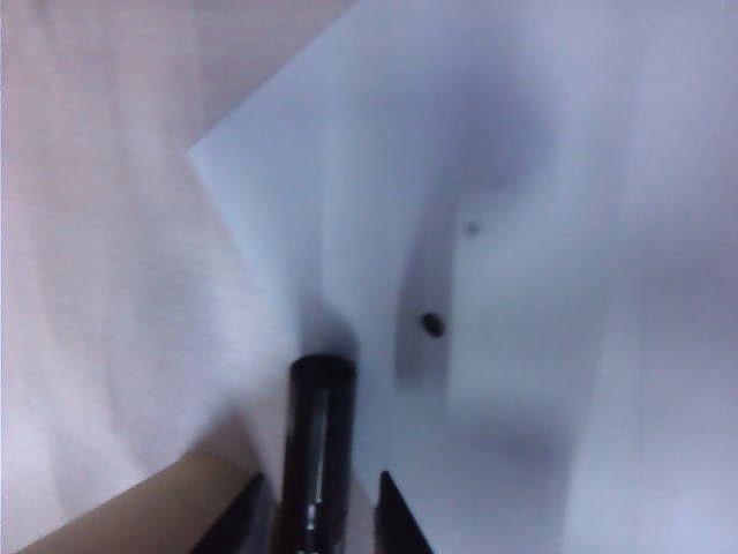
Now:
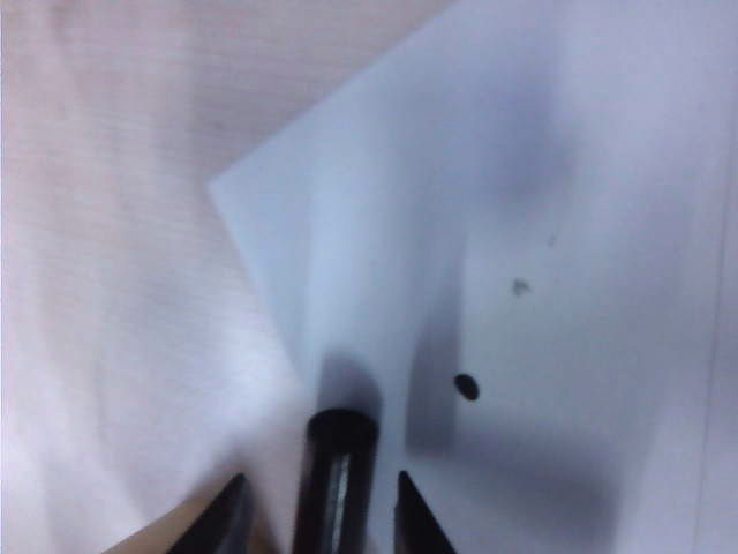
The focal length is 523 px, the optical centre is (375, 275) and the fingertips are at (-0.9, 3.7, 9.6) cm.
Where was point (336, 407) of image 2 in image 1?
[316, 353]
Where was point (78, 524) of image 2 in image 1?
[85, 488]
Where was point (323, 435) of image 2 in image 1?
[304, 378]
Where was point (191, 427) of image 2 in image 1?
[188, 384]
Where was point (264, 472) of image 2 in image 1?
[256, 420]
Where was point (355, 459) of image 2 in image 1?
[334, 394]
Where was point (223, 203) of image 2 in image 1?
[200, 167]
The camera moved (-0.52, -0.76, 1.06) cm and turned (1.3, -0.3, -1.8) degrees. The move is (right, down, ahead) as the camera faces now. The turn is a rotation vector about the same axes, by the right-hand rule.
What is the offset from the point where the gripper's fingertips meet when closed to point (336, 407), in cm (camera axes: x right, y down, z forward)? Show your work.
Same point in image 1: (316, 353)
Lens distortion: small
Corrected for the turn = (316, 353) rotated by (-1.3, 0.3, 1.8) degrees = (316, 363)
Parallax in y = 363 - 407 = -44 px
Pixels from centre = 363 - 275 = 88 px
Depth = (focal length × move down - pixels from centre × move ahead) / parallax = (523 × (-0.76) - 88 × 1.06) / (-44) = (-397.48 - 93.28) / (-44) = -490.76 / (-44) = 11.2 cm
Right of the camera = (x - centre x) × depth / focal length = (336 - 375) × 11.2 / 523 = -0.8 cm
Down from the camera = (y - centre y) × depth / focal length = (407 - 275) × 11.2 / 523 = 2.8 cm
Offset = (right, down, depth) - fingertips = (-0.8, 2.8, 11.2) - (-0.9, 3.7, 9.6) = (0.1, -0.9, 1.6) cm
Between the fingers? no
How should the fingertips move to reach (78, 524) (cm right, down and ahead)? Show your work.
Same point in image 1: (85, 488)
Lens distortion: small
Corrected for the turn = (85, 488) rotated by (-1.3, 0.3, 1.8) degrees = (79, 492)
Parallax in y = 492 - 524 = -32 px
Pixels from centre = 492 - 275 = 217 px
Depth = (focal length × move down - pixels from centre × move ahead) / parallax = (523 × (-0.76) - 217 × 1.06) / (-32) = (-397.48 - 230.02) / (-32) = -627.5 / (-32) = 19.6 cm
Right of the camera = (x - centre x) × depth / focal length = (78 - 375) × 19.6 / 523 = -11.1 cm
Down from the camera = (y - centre y) × depth / focal length = (524 - 275) × 19.6 / 523 = 9.3 cm
Offset = (right, down, depth) - fingertips = (-11.1, 9.3, 19.6) - (-0.9, 3.7, 9.6) = (-10.2, 5.6, 10.0) cm
Between the fingers? no
